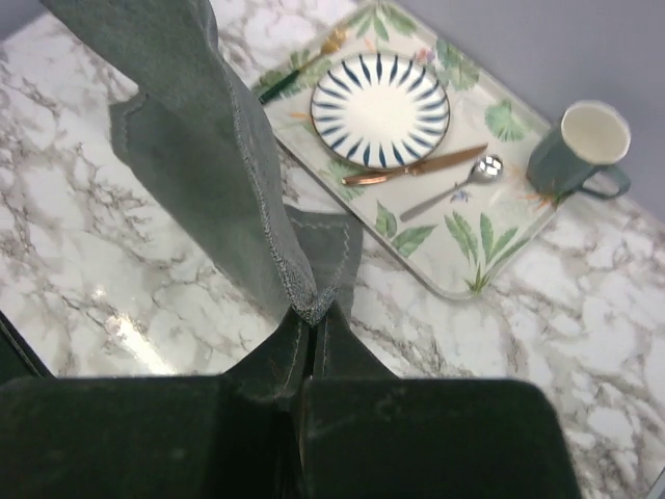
The leaf-patterned tray @ (473, 250) to the brownish knife @ (416, 167), how far?
Options: 13.9 cm | 28.0 cm
-> 13.9 cm
Work out how far the brownish knife @ (416, 167) is from the camera's viewpoint.
Options: 106.0 cm | 57.7 cm | 194.5 cm
-> 57.7 cm
From this vantage point, how far off is the leaf-patterned tray @ (473, 250)?
Options: 28.9 cm | 54.9 cm | 197.7 cm | 104.2 cm
-> 54.9 cm
Measure the striped plate @ (381, 109) to the spot at pixel (96, 181), straight line.
Options: 42.7 cm | 29.5 cm | 61.9 cm | 89.8 cm
-> 42.7 cm
Where along the depth axis is the spot at pixel (612, 412), counting from the camera?
Options: 21.0 cm | 49.3 cm | 13.7 cm | 32.2 cm
-> 49.3 cm
Who is nearer to the camera, the spot at pixel (614, 388) or the striped plate @ (381, 109)?
Options: the spot at pixel (614, 388) | the striped plate @ (381, 109)
-> the spot at pixel (614, 388)
does the spot at pixel (96, 181) exceed 100 cm in distance from the camera
Options: No | Yes
-> No
Distance from the spot at pixel (612, 412) to the spot at pixel (125, 272)?
Options: 64.4 cm | 550.7 cm | 131.7 cm | 269.3 cm
-> 64.4 cm
